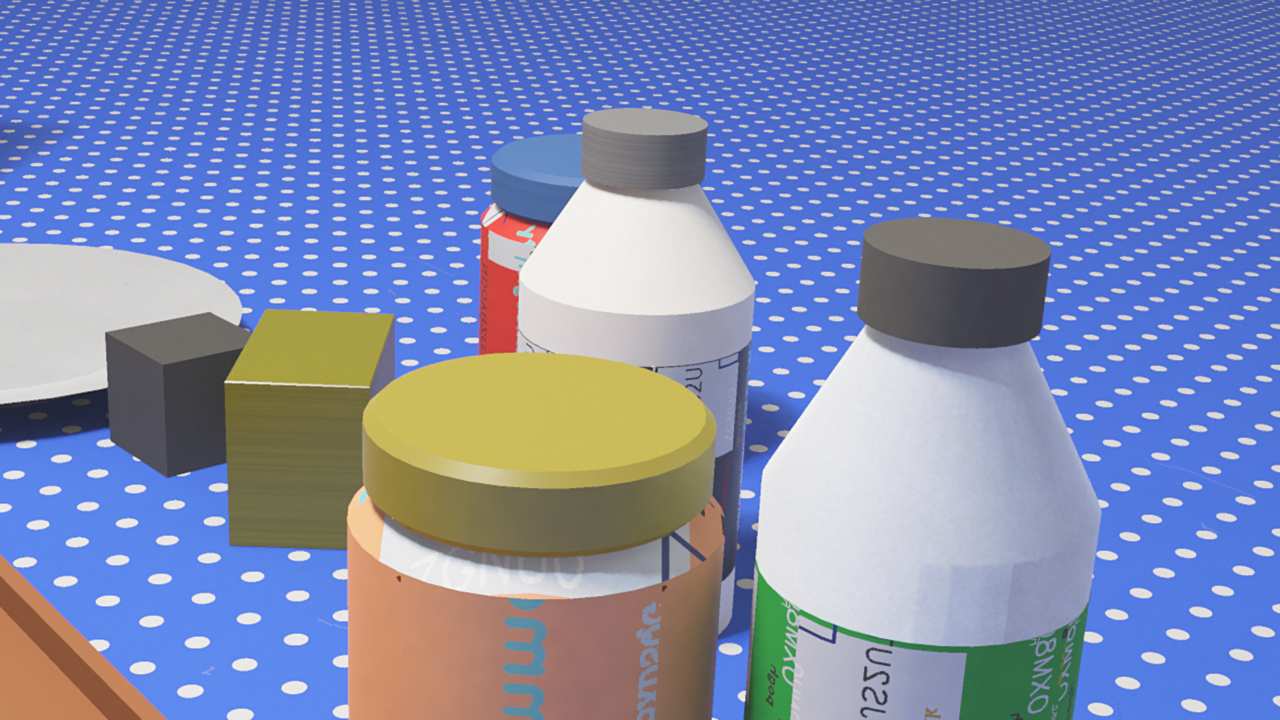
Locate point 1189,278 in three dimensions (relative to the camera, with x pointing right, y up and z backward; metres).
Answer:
(0.238, 0.035, -0.805)

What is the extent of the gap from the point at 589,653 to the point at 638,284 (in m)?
0.147

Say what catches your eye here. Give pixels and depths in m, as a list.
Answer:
- jar [534, 545]: 0.296 m
- cube [172, 390]: 0.544 m

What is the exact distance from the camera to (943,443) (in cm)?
29.1

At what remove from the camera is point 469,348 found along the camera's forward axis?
2.209 feet

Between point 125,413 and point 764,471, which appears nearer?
point 764,471

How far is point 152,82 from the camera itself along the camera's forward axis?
3.581ft

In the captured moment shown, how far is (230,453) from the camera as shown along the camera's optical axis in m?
0.500

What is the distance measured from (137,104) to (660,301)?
2.219 ft

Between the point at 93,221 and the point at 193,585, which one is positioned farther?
the point at 93,221

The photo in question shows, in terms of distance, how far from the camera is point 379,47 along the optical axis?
1234 millimetres

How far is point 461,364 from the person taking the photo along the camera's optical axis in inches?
13.35

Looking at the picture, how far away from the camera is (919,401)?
0.960ft

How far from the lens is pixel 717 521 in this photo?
0.324m

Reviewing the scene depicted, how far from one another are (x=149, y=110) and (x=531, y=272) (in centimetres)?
63.1

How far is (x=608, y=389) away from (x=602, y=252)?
0.110 m

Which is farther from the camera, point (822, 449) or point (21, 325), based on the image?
point (21, 325)

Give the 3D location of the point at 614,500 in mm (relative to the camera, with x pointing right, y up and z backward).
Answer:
(-4, -22, -297)
